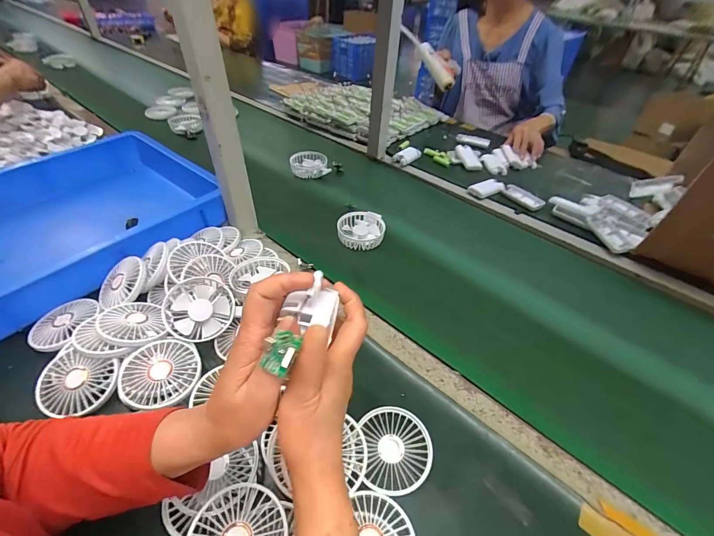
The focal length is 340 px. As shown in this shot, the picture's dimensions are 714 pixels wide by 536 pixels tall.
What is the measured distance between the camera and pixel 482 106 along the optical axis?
1.18m

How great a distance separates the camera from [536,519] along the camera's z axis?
13.61 inches

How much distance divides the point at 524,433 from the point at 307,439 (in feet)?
0.98

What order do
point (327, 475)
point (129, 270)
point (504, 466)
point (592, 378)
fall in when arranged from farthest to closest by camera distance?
point (129, 270)
point (592, 378)
point (504, 466)
point (327, 475)

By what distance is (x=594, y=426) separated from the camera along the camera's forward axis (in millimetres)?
441

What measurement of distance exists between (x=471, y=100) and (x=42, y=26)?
227.8 cm

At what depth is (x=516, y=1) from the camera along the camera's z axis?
0.93 m

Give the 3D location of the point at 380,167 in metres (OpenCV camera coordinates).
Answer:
(0.061, -0.264, 0.894)

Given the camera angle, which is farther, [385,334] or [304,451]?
[385,334]

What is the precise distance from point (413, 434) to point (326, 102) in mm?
996

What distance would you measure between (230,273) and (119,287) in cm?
15.8

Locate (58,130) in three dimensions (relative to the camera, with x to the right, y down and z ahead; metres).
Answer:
(-0.764, -0.351, 0.868)

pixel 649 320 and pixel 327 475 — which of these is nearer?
pixel 327 475

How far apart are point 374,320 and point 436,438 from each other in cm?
18.4

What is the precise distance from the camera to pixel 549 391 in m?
0.48

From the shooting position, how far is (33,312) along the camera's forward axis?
47.9 centimetres

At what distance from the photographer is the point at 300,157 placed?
855mm

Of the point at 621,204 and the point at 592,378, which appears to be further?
the point at 621,204

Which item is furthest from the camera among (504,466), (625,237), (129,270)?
(625,237)

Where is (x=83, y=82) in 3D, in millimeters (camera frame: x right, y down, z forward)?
(-993, -673, 1232)

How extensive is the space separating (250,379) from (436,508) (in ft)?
0.85

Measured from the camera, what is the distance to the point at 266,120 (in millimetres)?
1148

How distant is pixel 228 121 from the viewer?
0.55 metres
